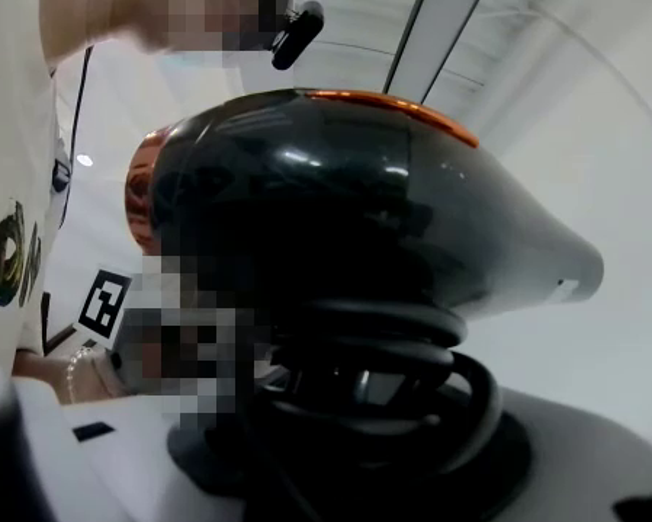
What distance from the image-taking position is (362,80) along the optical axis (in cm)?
106.5

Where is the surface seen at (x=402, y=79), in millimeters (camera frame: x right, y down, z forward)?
(297, -774, 732)

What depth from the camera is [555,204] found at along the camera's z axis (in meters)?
0.549

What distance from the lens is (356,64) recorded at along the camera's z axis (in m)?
0.973

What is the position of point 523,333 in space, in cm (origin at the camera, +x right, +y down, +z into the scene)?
(80.2, 30.8, 66.1)

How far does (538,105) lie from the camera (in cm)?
56.0

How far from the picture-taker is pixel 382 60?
3.020ft

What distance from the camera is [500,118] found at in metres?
0.795

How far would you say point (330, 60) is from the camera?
96.6 centimetres

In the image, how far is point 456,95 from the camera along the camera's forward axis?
103.3cm

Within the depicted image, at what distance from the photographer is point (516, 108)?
0.685 metres

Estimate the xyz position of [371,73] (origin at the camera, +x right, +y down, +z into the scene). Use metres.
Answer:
(0.218, -1.074, 1.012)
